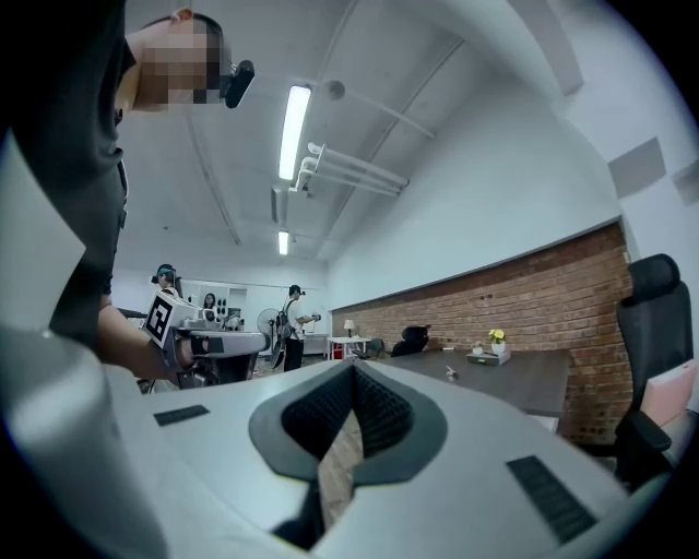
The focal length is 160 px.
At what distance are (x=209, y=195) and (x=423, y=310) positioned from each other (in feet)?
13.668

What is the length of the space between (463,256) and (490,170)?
2.420ft

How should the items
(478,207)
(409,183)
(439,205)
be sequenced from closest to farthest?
1. (478,207)
2. (439,205)
3. (409,183)

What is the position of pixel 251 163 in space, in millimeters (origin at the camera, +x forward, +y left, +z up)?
(2001, 1526, 1769)

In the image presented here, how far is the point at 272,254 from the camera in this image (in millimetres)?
4765

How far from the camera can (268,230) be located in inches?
151.99

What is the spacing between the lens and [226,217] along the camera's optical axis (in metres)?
3.050

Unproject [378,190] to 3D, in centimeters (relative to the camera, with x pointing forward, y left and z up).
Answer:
(196.6, -35.2, 113.4)

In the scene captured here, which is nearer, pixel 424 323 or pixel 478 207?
pixel 478 207

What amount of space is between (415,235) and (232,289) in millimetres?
5888

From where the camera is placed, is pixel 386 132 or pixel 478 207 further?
pixel 386 132

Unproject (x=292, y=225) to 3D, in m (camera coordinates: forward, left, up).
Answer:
(3.441, 1.306, 1.171)

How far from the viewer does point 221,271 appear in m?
4.157

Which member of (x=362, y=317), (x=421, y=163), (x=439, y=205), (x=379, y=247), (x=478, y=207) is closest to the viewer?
(x=478, y=207)

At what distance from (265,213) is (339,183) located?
1.826 m

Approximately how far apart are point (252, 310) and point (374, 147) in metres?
4.731

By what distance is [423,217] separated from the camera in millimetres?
1646

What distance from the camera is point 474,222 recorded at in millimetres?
1103

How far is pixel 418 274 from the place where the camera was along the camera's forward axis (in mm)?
1674

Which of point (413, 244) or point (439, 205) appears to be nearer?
point (439, 205)

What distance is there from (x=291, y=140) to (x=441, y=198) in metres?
1.645

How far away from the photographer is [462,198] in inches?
46.97

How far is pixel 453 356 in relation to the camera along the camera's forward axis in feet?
3.531
